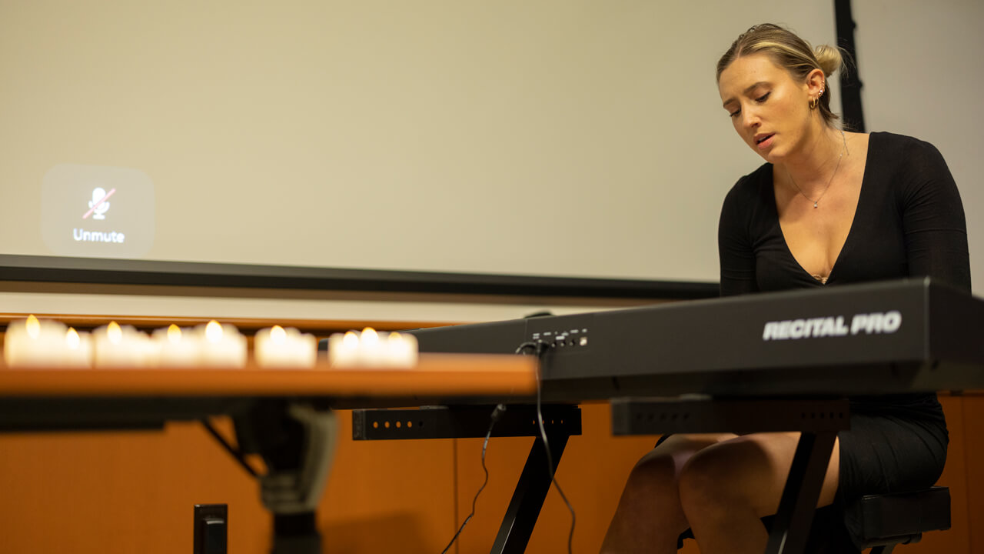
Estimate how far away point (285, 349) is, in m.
2.131
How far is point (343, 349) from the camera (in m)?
2.154
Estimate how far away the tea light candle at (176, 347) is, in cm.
214.6
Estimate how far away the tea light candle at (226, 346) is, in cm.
213.8
